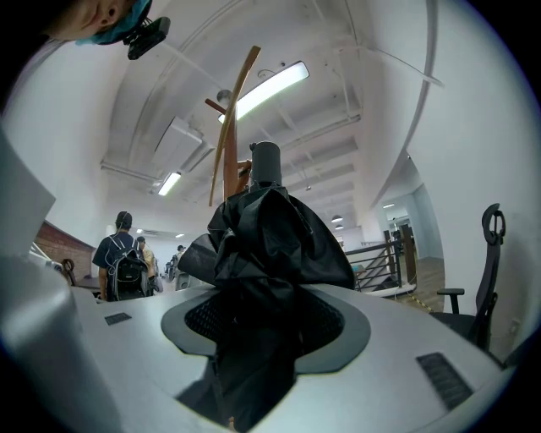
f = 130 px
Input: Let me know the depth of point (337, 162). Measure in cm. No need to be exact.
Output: 322
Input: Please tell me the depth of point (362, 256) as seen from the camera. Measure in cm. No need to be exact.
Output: 224
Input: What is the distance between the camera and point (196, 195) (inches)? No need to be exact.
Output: 147
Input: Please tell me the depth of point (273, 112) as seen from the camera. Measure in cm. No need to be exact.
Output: 181
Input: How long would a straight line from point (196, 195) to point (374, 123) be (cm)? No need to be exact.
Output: 473
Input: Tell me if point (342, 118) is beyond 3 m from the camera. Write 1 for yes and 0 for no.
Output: 0
